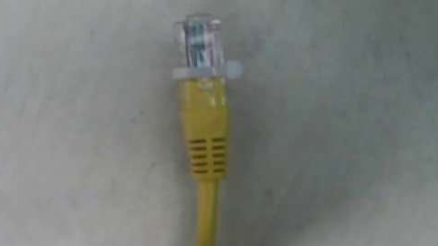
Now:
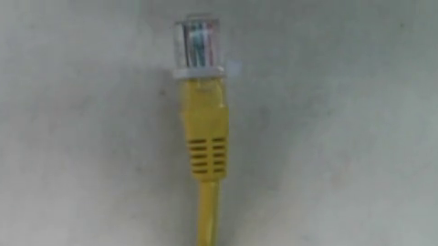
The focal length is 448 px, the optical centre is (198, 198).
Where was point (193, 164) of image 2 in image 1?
moved
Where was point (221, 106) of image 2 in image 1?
moved
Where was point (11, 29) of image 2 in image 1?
out of view
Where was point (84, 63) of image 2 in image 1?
out of view
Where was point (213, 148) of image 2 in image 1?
moved
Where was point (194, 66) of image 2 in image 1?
moved
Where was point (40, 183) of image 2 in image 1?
[312, 38]
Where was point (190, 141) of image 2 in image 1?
moved
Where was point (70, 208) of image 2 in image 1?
[331, 73]
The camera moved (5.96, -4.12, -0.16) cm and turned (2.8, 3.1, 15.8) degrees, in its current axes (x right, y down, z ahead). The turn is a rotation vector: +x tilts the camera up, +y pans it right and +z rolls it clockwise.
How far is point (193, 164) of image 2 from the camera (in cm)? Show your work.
Same point in image 1: it moved, so can't triangulate
Estimated depth ≈ 11.5 cm
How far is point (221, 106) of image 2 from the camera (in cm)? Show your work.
Same point in image 1: it moved, so can't triangulate
Estimated depth ≈ 11.0 cm
